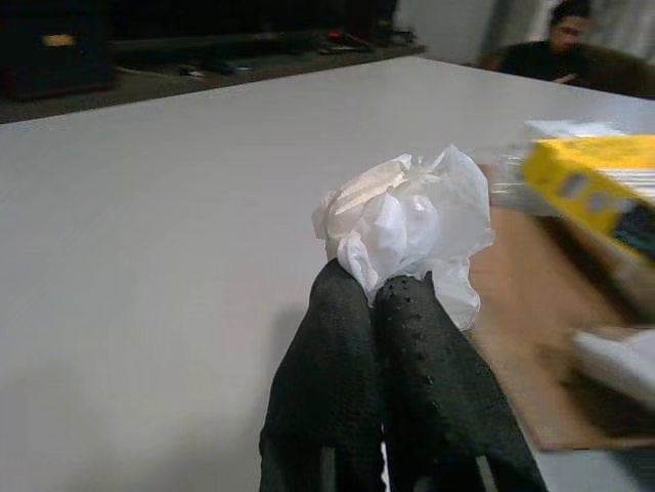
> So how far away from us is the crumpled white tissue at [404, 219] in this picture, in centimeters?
9.6 centimeters.
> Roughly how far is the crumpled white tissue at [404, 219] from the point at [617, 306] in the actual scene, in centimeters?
21.9 centimeters.
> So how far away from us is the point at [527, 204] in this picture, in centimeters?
30.7 centimeters.
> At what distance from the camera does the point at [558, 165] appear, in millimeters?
285 millimeters.
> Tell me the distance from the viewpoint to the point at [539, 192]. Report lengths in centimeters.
29.5 centimeters.
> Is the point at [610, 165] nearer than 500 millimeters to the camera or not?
Yep.
